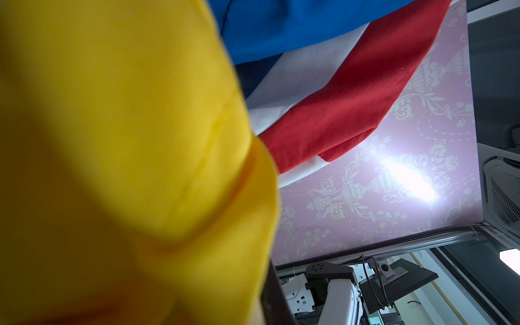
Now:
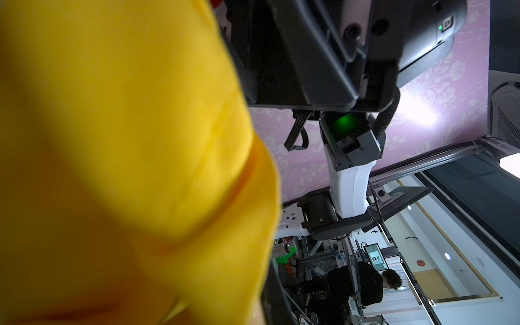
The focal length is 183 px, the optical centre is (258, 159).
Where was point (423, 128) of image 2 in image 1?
[423, 208]
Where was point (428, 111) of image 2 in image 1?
[428, 192]
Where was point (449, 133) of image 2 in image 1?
[449, 215]
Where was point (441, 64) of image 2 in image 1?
[436, 156]
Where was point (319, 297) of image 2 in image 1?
out of view
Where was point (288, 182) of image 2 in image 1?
[292, 243]
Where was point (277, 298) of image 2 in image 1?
on the gripper
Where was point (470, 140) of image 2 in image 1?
[468, 225]
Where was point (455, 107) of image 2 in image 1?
[452, 193]
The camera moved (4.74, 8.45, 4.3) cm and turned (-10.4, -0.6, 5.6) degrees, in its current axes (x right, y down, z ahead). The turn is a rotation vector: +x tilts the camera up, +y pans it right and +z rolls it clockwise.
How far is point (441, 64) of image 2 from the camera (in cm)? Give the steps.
Same point in image 1: (436, 156)
Lens distortion: small, but non-square pixels can throw off triangulation
Depth ≈ 52.5 cm
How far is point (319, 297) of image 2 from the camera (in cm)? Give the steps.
Same point in image 1: out of view, so can't triangulate
Depth ≈ 274.9 cm
